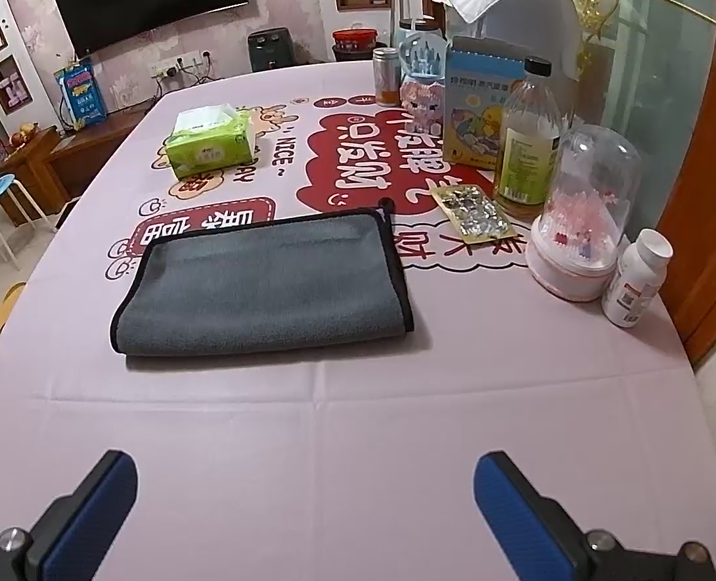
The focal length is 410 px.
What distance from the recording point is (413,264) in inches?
17.24

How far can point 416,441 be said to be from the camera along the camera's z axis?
0.306 meters

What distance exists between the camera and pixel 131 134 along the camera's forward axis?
0.795 m

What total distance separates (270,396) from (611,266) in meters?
0.367

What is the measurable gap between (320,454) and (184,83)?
244.2cm

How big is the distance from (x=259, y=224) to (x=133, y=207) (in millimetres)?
255

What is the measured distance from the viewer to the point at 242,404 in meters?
0.332

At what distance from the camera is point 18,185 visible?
5.213ft

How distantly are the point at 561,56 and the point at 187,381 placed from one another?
0.749m

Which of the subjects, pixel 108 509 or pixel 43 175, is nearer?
pixel 108 509

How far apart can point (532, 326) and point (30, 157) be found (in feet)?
8.722

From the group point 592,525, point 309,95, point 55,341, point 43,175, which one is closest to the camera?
point 592,525

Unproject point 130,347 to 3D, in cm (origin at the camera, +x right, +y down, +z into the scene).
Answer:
(-22.5, 5.3, 35.0)

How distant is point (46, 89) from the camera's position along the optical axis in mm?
1808

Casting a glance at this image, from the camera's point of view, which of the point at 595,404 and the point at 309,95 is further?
the point at 309,95

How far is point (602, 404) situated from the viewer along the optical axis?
31.5 centimetres

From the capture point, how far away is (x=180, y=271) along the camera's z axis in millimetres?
436

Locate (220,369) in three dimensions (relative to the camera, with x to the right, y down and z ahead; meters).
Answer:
(-0.129, 0.073, 0.358)

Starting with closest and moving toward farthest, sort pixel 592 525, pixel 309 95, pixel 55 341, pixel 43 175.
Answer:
pixel 592 525 → pixel 55 341 → pixel 309 95 → pixel 43 175

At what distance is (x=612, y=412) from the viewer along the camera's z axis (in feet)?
1.014

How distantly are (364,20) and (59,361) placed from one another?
7.021 feet

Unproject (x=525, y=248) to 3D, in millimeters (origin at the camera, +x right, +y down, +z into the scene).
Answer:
(201, -54, 451)

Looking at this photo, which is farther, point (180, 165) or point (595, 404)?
point (180, 165)
